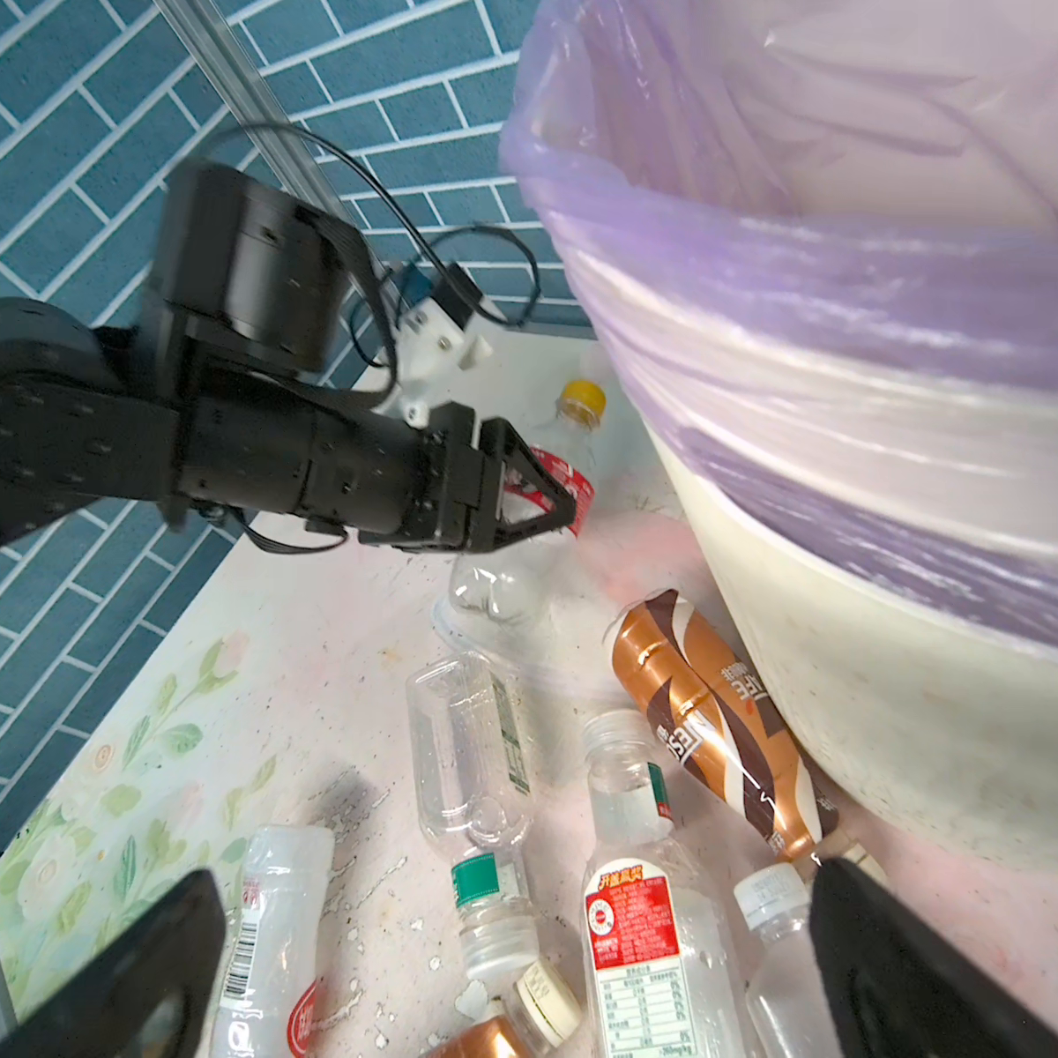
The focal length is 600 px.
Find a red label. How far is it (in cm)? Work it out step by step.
Location: (632, 927)
Edge pixels: (588, 923), (672, 908)
Size in the image = sqrt((672 - 588)^2 + (923 - 908)^2) = 85 px
Real size ≈ 4.0 cm
Distance = focal length * real size / size in the image = 600 * 4.0 / 85 = 28.2 cm
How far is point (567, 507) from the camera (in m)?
0.33
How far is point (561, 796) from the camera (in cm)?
37.1
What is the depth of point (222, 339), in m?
0.21
